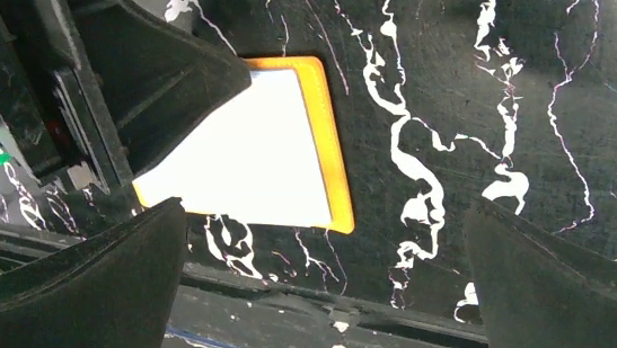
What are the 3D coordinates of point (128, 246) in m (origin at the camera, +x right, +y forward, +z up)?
(-0.039, 0.108, -0.015)

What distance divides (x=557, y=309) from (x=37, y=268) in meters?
0.095

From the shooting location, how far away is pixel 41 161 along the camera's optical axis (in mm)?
161

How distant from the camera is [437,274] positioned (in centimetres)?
27.4

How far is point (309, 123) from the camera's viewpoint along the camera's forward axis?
9.64 inches

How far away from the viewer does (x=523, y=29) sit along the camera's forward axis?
0.182 metres

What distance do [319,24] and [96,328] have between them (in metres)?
0.163

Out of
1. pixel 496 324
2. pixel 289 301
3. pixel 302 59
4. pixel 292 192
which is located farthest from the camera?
pixel 289 301

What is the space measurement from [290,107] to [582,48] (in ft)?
0.428

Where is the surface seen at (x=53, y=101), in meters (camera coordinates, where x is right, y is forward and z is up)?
(-0.083, 0.161, 0.024)

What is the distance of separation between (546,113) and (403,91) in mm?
61

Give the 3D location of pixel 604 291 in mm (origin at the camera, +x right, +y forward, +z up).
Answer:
(47, 76, -19)

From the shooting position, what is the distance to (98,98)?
6.17 inches

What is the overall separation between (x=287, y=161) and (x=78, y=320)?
18.0 centimetres

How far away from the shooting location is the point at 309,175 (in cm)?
26.2

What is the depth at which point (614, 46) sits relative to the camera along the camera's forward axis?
17.2cm

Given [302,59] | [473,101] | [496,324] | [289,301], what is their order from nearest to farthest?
1. [496,324]
2. [473,101]
3. [302,59]
4. [289,301]

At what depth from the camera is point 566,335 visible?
0.084 m

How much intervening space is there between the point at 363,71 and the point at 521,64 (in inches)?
2.69

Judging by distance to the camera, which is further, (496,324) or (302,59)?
(302,59)

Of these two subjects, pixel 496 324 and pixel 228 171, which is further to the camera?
pixel 228 171

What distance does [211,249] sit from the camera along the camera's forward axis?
0.352 m
